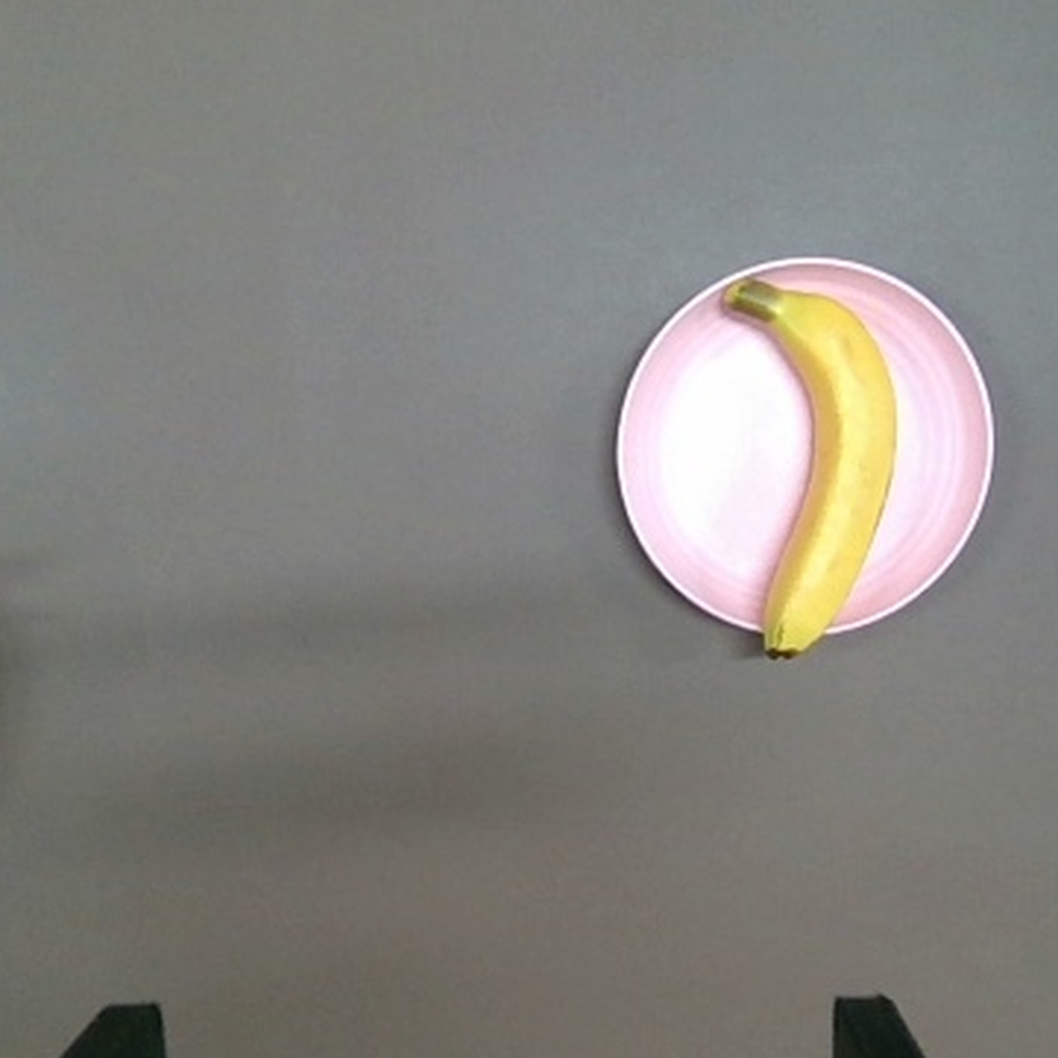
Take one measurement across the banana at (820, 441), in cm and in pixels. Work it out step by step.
Actual size ≈ 16.0 cm
Endpoints: (803, 293), (840, 607)
Size in the image = sqrt((840 - 803)^2 + (607 - 293)^2) = 316 px
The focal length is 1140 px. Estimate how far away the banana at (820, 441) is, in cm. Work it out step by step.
Distance from the camera = focal length * actual size / size in the image = 1140 * 16.0 / 316 = 57.7 cm
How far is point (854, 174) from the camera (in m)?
0.595
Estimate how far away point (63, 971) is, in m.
0.675
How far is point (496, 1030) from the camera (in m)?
0.677
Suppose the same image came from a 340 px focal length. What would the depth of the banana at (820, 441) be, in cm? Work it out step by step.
Distance from the camera = focal length * actual size / size in the image = 340 * 16.0 / 316 = 17.2 cm
